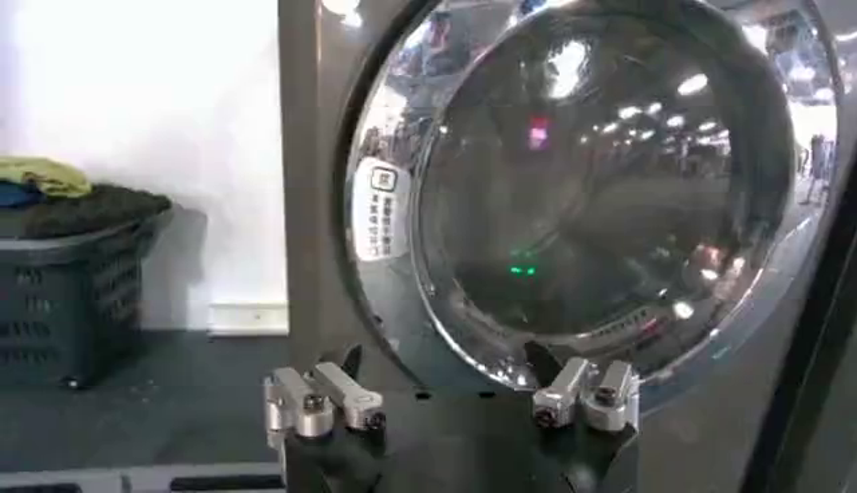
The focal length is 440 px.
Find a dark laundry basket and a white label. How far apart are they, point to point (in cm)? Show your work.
Dark laundry basket: pixel (75, 290), depth ≈ 87.2 cm
White label: pixel (378, 208), depth ≈ 41.5 cm
Difference in the image plane ≈ 66.7 cm
Depth difference = 87.2 − 41.5 = 45.7 cm
Straight-line distance = √(difference in the image plane² + depth difference²) = √(66.7² + 45.7²) = 80.9 cm
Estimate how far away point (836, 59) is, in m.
0.448
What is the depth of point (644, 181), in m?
0.522
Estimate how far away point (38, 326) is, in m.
0.869
